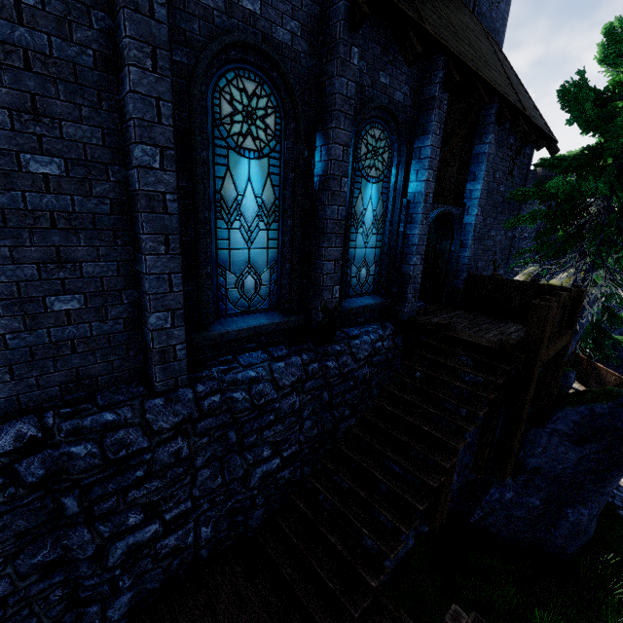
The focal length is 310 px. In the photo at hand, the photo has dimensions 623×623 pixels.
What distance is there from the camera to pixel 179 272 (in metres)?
4.04

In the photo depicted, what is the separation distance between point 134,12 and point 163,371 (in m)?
3.99

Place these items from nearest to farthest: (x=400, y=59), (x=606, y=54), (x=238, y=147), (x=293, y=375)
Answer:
(x=238, y=147), (x=293, y=375), (x=400, y=59), (x=606, y=54)

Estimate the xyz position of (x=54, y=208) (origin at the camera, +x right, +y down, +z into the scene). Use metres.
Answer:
(-2.83, -1.13, 3.43)

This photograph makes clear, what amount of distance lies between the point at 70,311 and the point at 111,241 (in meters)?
0.96

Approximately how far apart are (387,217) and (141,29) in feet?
18.0

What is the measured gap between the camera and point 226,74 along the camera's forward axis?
14.1ft

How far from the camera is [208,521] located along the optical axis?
4.89 m

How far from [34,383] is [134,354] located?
1072 millimetres

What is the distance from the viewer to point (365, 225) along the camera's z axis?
691 cm

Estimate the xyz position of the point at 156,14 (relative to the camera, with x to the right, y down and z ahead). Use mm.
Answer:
(-1626, -3114, 3262)

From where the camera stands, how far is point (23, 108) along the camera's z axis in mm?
3102

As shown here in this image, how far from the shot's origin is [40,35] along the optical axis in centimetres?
306

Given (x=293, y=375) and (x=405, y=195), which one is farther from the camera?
(x=405, y=195)

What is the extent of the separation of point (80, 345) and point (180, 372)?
1.23 metres

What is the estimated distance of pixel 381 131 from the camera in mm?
6535

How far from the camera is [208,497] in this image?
15.9ft

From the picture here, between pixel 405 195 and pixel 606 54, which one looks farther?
pixel 606 54

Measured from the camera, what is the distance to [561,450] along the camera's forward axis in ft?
28.0

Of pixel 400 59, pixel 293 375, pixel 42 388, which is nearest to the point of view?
pixel 42 388

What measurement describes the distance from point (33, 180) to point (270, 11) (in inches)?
153

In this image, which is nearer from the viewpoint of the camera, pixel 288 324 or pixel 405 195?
pixel 288 324

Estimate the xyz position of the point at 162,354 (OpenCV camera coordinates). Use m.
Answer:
(-1.99, 0.58, 4.15)
